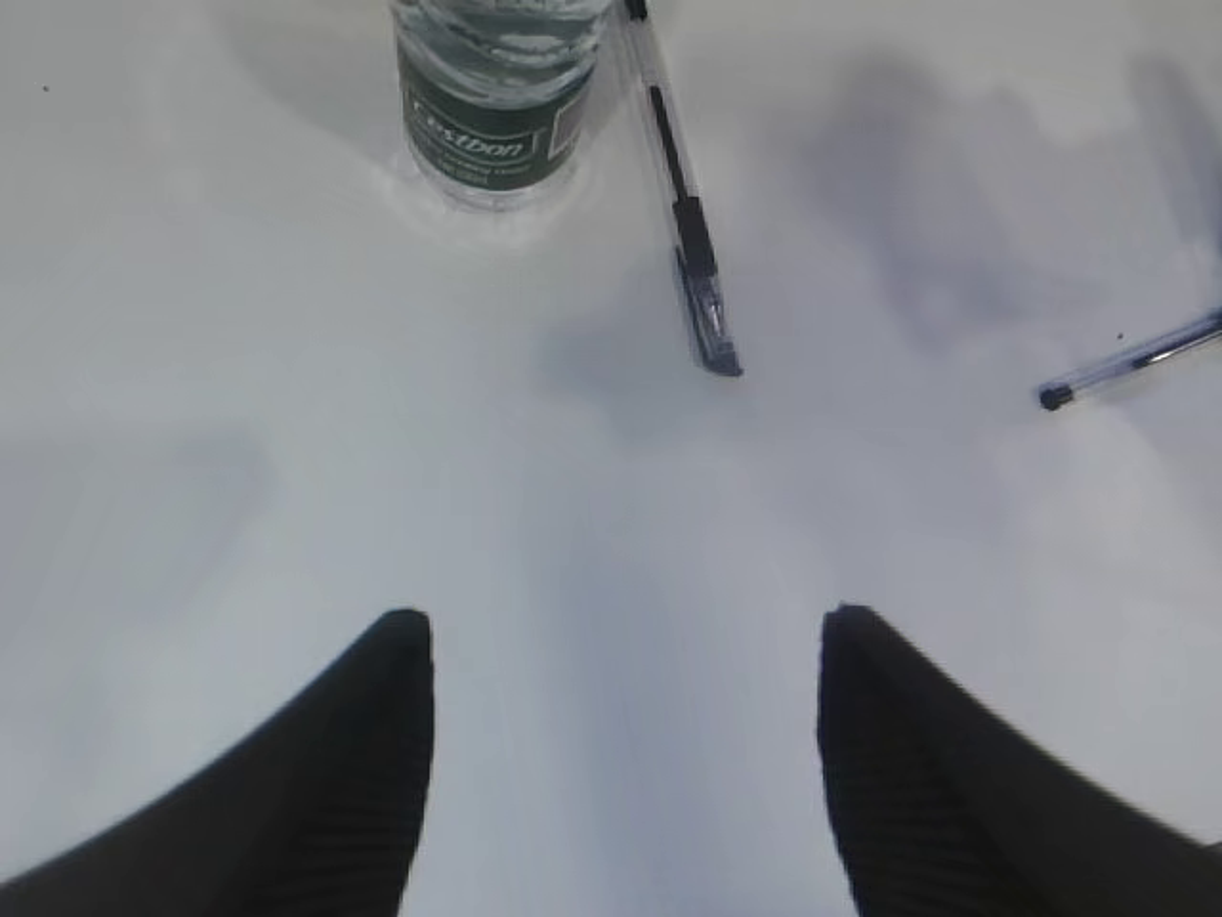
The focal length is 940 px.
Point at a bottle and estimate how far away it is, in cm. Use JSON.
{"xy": [493, 71], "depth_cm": 24.8}
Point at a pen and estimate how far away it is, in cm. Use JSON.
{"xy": [694, 249], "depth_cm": 34.1}
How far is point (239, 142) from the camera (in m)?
0.329
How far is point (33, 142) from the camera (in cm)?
31.9
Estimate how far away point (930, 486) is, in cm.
34.4
